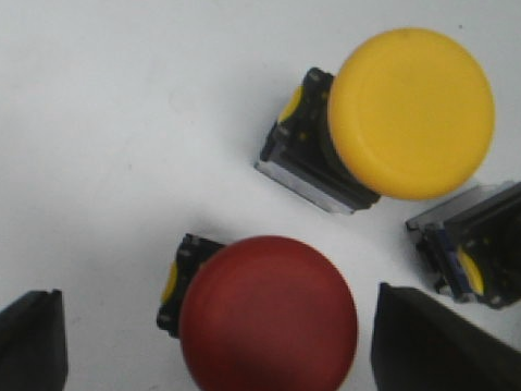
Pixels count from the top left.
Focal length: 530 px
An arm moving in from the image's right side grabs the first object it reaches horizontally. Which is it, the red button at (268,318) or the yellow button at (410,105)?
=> the yellow button
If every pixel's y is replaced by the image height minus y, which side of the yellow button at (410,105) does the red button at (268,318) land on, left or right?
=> left
